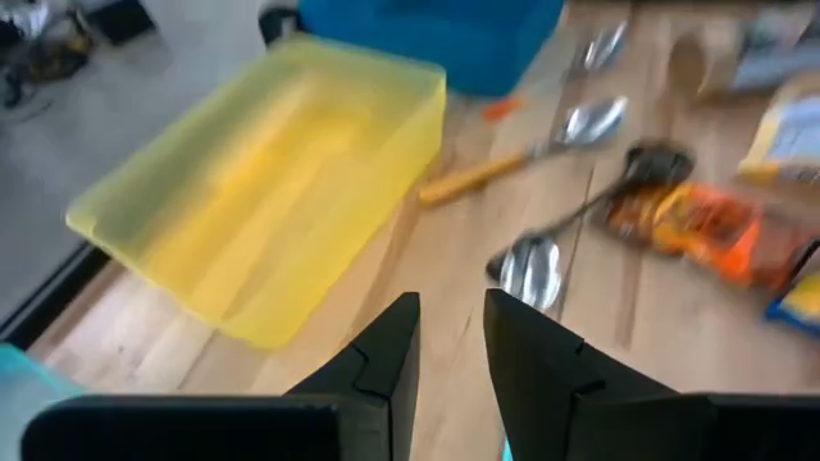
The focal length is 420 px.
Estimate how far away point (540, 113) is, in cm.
39.0
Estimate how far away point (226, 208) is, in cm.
37.1
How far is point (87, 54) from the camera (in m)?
2.52
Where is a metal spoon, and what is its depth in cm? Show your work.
Location: (593, 121)
Edges: (428, 205), (627, 105)
Size in pixels = sqrt((627 - 428)^2 + (205 - 105)^2) = 223 px
True size: about 18.8 cm
Distance = focal length * true size / size in pixels = 420 * 18.8 / 223 = 35.4 cm
